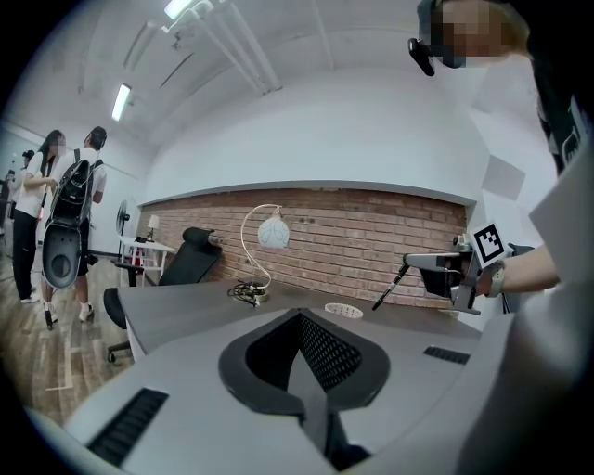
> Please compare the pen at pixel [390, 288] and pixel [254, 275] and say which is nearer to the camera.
pen at pixel [390, 288]
